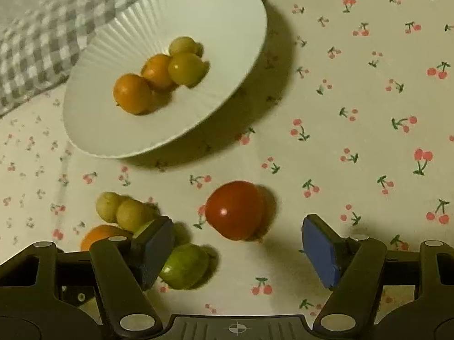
- Which is closer to the camera if you compare the green fruit at x=188, y=263 and the yellow-green fruit at x=132, y=215?
- Closer: the green fruit
- Does the red tomato at x=234, y=209 measure less than 2.4 centimetres from side to side?
- No.
- I'm trying to tell which is farther from the camera, the white plate at x=218, y=13 or the red tomato at x=234, y=209.
- Farther: the white plate
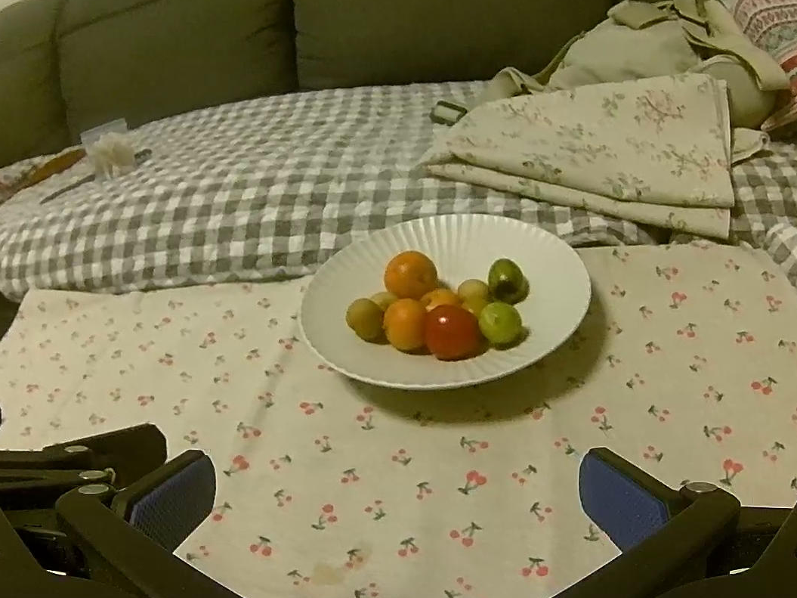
- Which is closer to the camera if you compare the white ribbed plate at x=462, y=244 and the red tomato at x=454, y=336?
- Closer: the red tomato
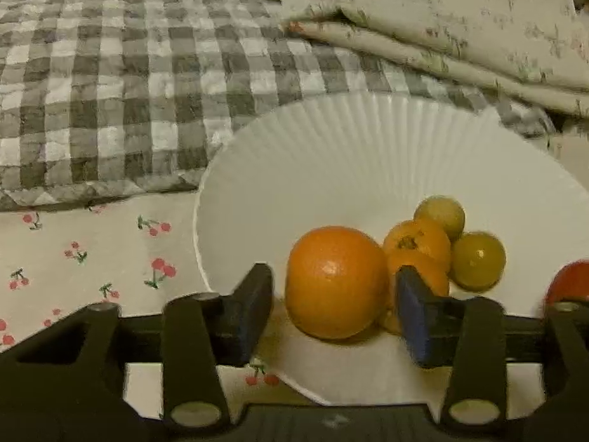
- Which is closer to the camera if you compare the orange at x=335, y=286 and the white plate at x=357, y=159?
- Closer: the orange
